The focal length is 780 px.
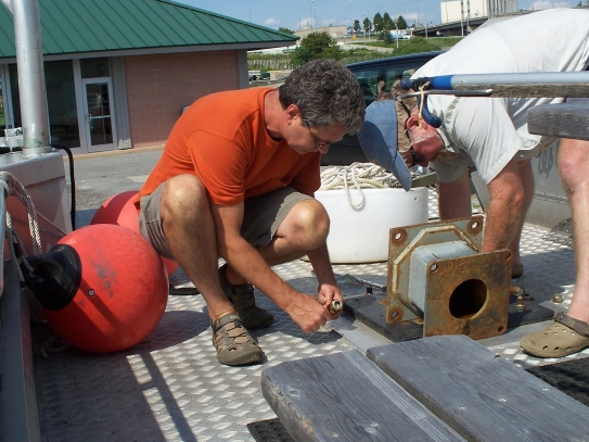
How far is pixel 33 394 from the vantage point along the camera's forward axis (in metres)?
2.58

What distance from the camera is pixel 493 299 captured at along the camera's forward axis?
3.36 metres

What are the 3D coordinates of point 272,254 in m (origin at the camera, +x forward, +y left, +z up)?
(3.77, 0.10, -0.16)

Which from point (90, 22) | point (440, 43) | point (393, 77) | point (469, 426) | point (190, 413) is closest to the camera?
point (469, 426)

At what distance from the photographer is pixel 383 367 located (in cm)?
180

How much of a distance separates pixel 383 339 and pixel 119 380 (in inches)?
44.6

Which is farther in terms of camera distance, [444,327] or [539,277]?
[539,277]

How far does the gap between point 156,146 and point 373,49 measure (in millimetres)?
48207

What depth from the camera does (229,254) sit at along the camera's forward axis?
3.35 m

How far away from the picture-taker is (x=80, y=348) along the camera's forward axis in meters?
3.49

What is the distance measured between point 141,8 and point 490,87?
21786 mm

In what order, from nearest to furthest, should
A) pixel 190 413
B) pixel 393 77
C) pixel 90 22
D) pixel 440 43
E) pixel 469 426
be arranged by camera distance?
pixel 469 426, pixel 190 413, pixel 393 77, pixel 90 22, pixel 440 43

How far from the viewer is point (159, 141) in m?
22.8

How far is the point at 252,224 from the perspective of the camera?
3.71m

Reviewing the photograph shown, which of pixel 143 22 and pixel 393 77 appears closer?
pixel 393 77

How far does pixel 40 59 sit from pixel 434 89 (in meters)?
3.01

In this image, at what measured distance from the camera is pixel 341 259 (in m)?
4.97

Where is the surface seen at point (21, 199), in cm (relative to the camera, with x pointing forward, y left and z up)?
(331, 115, 9)

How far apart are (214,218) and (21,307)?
34.2 inches

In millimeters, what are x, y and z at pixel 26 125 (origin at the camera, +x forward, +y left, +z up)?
(4582, 1561, 558)

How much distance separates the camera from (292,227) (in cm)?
363

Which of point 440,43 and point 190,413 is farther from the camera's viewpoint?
point 440,43

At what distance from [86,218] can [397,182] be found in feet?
13.3
